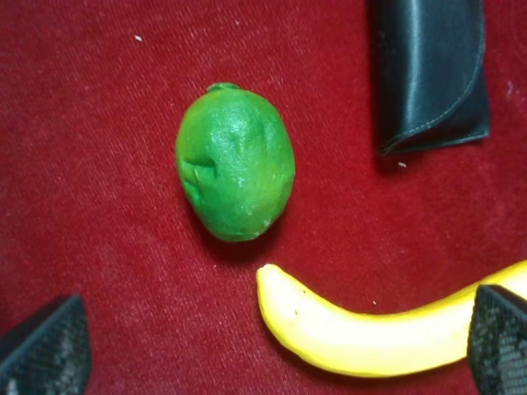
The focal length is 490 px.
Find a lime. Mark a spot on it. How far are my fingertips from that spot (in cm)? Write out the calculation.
Where the fingertips would meet: at (281, 328), depth: about 12.0 cm
Lime: at (236, 163), depth: about 23.9 cm
Ahead = object depth - fingertip depth = 23.9 - 12.0 = 11.9 cm
Right of the fingertips: about -1.7 cm
Down from the fingertips: about -4.9 cm
Distance = sqrt(ahead^2 + right^2 + down^2) = sqrt(11.9^2 + (-1.7)^2 + (-4.9)^2) = 13.0 cm
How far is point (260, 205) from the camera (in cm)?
24.8
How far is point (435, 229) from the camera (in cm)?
30.8
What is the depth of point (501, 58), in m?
0.32
